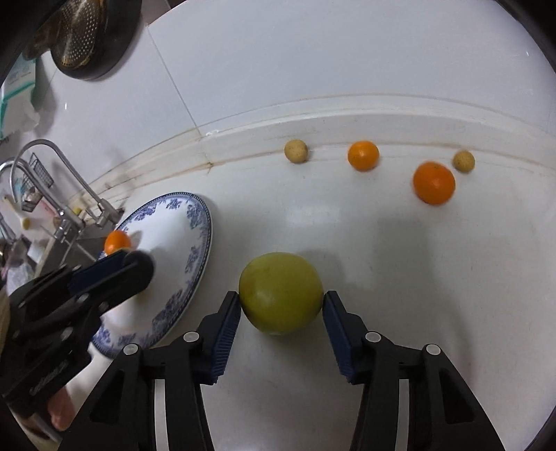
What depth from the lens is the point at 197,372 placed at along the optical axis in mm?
60

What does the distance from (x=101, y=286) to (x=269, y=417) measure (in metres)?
0.128

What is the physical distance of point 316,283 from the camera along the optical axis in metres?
0.111

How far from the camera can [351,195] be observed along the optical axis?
18.9cm

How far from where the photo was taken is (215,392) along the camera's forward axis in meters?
0.115

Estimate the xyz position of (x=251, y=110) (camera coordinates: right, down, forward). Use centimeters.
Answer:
(-3.8, -16.1, 23.5)

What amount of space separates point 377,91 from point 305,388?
28.7cm

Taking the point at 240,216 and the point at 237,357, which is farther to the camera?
the point at 240,216

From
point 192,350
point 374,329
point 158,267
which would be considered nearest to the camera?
point 192,350

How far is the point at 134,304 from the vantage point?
17.5 centimetres

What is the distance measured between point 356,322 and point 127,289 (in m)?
0.131

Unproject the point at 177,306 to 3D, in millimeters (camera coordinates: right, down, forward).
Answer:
(-82, 54, 150)

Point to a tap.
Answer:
(53, 198)

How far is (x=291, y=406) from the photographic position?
0.101 metres

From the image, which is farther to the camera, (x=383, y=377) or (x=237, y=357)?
(x=237, y=357)

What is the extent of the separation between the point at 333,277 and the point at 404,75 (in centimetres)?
23.3

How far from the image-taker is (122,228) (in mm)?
255

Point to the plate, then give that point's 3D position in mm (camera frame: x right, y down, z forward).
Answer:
[195,222], at (-89, -17, 209)

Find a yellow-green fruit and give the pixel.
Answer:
(280, 292)

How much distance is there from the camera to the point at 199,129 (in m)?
0.263
